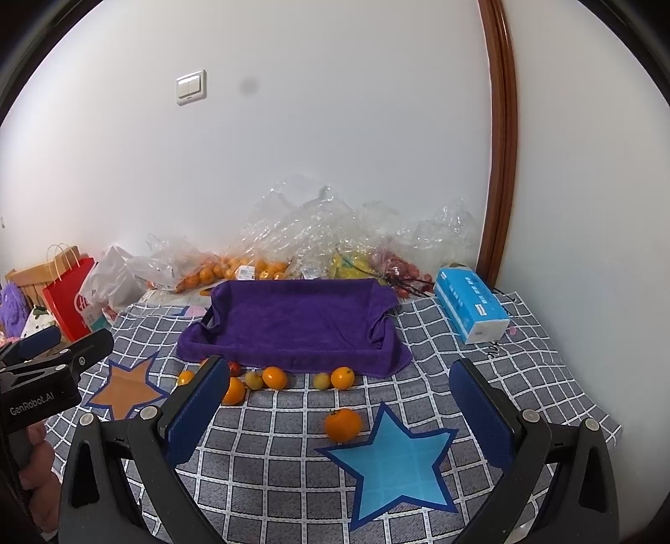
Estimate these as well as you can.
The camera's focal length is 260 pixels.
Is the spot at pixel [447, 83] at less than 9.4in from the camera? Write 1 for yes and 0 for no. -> 0
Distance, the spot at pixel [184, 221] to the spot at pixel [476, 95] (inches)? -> about 33.7in
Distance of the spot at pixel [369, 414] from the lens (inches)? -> about 11.9in
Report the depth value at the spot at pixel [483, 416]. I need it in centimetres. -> about 7.4cm
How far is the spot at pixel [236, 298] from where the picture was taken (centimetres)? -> about 52.1cm
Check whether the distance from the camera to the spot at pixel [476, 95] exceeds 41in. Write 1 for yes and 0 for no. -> 0
